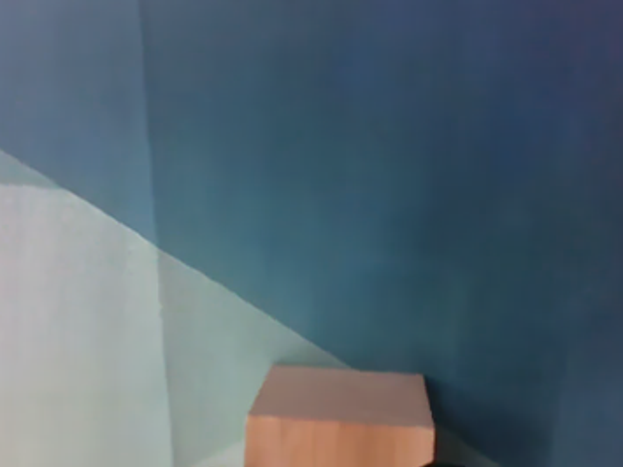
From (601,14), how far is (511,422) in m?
0.15

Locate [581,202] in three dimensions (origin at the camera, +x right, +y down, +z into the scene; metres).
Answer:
(0.096, -0.011, 0.281)

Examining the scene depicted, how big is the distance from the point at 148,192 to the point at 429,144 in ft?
0.34

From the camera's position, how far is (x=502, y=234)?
284 millimetres

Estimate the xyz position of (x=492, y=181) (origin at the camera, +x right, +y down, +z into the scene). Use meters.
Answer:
(0.065, -0.019, 0.283)

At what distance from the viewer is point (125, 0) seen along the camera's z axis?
0.29 meters

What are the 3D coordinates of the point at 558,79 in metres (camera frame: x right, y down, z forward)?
(0.087, -0.054, 0.278)

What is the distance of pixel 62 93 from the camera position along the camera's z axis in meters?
0.29

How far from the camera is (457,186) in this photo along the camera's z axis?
0.932 feet

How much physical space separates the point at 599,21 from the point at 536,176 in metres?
0.06

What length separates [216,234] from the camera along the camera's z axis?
293mm

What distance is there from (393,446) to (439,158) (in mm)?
105

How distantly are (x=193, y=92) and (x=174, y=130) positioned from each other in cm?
1.6

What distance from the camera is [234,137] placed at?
28.9 centimetres

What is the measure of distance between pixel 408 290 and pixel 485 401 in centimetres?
5.0

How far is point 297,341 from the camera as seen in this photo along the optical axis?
0.964 ft

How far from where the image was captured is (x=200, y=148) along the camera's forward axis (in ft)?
0.95

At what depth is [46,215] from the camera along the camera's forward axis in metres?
0.30
